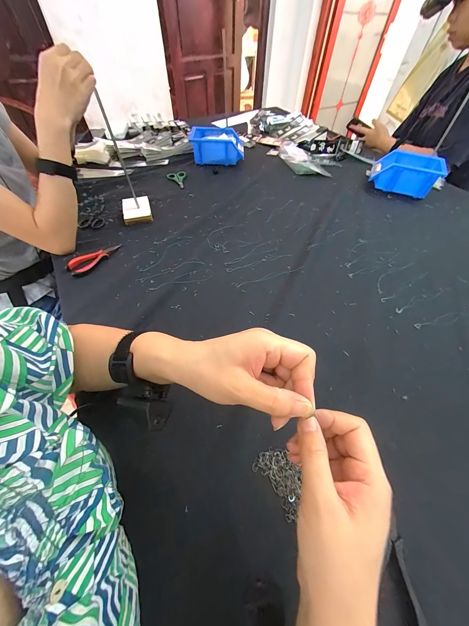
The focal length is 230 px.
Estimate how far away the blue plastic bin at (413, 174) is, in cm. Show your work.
Edges: (372, 166), (444, 179)
Physical span across the view ≈ 23.5 cm
Span in pixels = sqrt((444 - 372)^2 + (179 - 166)^2) = 73 px
Distance from the camera = focal length * physical span / span in pixels = 230 * 23.5 / 73 = 74.0 cm
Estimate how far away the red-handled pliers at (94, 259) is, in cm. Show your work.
Edges: (67, 263), (120, 248)
Physical span across the view ≈ 12.4 cm
Span in pixels = sqrt((120 - 67)^2 + (263 - 248)^2) = 55 px
Distance from the camera = focal length * physical span / span in pixels = 230 * 12.4 / 55 = 51.9 cm
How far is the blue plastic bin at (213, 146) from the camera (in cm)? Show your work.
Edges: (189, 142), (242, 142)
Physical span across the view ≈ 19.1 cm
Span in pixels = 242 - 189 = 53 px
Distance from the camera = focal length * physical span / span in pixels = 230 * 19.1 / 53 = 82.9 cm
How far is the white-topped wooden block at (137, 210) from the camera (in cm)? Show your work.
Edges: (122, 212), (151, 208)
Physical span across the view ≈ 7.9 cm
Span in pixels = sqrt((151 - 122)^2 + (212 - 208)^2) = 29 px
Distance from the camera = focal length * physical span / span in pixels = 230 * 7.9 / 29 = 62.7 cm
